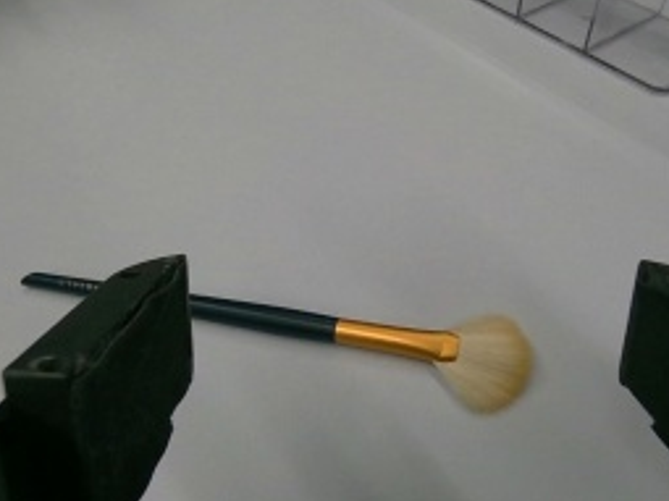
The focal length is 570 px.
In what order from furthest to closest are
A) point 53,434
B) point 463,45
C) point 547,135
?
1. point 463,45
2. point 547,135
3. point 53,434

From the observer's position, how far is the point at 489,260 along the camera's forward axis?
19.1 cm

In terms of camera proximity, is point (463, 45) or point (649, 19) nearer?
point (649, 19)

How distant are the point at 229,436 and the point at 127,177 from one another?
126 mm

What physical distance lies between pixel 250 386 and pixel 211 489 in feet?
0.10

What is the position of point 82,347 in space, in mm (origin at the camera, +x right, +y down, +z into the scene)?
(-30, 11, 68)

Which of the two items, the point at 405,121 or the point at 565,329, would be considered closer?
the point at 565,329

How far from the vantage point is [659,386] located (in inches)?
3.35

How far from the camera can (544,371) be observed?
16.4cm

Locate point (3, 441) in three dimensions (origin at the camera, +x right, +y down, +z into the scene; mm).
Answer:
(-37, 22, 66)

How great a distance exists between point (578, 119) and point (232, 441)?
184 mm

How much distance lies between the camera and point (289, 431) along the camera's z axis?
6.36 inches

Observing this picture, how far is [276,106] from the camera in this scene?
26.0cm

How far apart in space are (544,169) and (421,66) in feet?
0.28

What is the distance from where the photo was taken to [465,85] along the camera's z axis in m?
0.26

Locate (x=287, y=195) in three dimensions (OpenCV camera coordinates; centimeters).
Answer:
(-1.8, -2.1, 22.1)

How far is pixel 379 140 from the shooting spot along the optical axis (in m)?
0.24

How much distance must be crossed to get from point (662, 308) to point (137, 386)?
0.08m

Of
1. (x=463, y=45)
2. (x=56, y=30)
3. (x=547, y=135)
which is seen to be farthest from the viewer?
(x=56, y=30)

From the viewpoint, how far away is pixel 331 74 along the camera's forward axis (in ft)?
0.89

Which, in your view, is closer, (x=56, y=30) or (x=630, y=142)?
(x=630, y=142)

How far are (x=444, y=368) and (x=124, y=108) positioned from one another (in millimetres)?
196

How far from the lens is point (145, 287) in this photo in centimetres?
8.3
